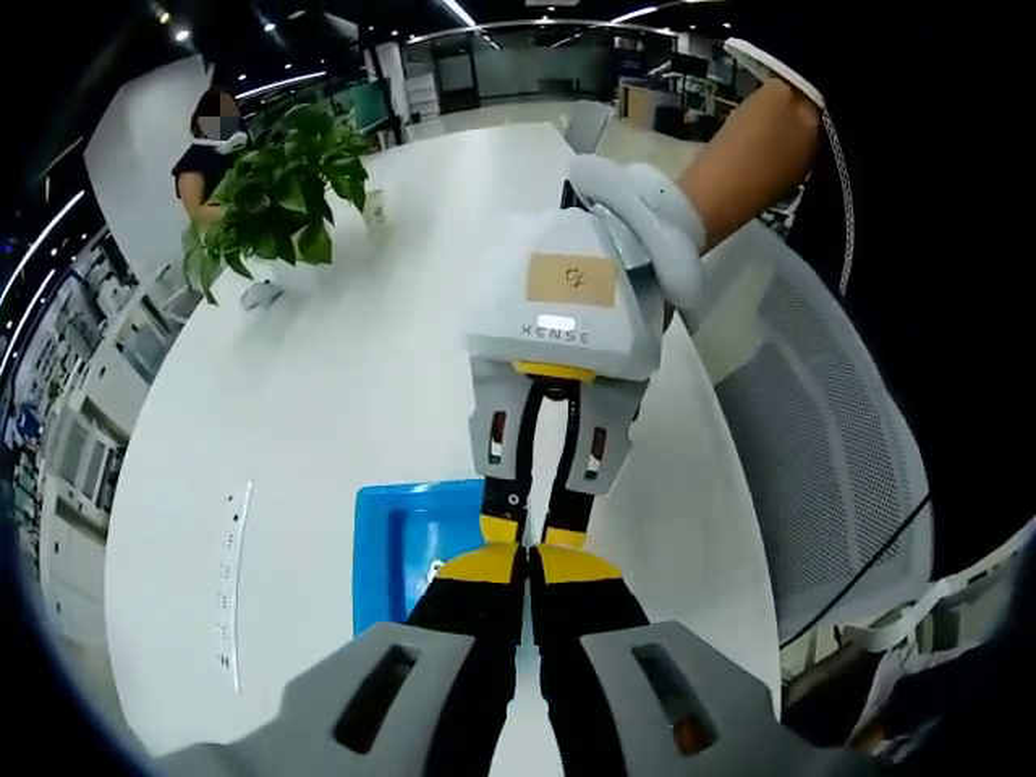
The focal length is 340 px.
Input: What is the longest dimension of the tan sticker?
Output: about 2.5 centimeters
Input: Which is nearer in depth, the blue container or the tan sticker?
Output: the tan sticker
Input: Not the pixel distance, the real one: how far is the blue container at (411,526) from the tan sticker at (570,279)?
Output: about 27.9 centimeters
